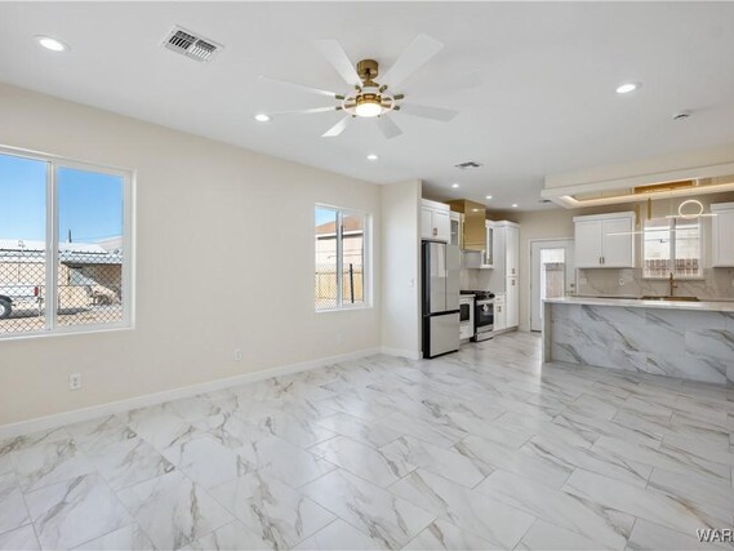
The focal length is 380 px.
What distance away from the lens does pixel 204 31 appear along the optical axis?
229 cm

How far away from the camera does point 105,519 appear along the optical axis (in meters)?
1.97

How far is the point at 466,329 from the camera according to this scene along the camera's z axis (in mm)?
7164

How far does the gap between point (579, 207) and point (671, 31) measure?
17.5ft

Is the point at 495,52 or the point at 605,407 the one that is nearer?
the point at 495,52

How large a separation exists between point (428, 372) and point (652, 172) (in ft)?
12.2

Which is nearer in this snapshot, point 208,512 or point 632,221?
point 208,512

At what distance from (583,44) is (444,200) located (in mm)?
5029

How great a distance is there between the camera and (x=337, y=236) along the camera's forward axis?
578 centimetres

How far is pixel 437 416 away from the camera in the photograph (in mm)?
3521

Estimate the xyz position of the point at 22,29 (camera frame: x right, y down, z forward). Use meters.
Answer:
(-2.08, -1.48, 2.24)

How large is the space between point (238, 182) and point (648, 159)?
16.4 ft

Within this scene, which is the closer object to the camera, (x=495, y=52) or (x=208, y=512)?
(x=208, y=512)

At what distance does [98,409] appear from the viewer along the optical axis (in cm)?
332

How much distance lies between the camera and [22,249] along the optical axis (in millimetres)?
3064

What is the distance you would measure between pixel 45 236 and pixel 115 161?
874 millimetres

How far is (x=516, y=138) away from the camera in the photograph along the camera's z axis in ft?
13.6

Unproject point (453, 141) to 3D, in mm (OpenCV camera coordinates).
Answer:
(942, -1473, 4226)

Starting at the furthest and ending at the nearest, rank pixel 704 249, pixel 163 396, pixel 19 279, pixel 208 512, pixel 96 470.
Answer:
pixel 704 249
pixel 163 396
pixel 19 279
pixel 96 470
pixel 208 512

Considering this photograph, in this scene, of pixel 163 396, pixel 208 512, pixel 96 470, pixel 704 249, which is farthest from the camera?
pixel 704 249

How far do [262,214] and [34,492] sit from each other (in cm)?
322

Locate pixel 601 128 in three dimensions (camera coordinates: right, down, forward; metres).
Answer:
(2.32, -1.46, 3.86)

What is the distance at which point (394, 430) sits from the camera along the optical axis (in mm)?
3192
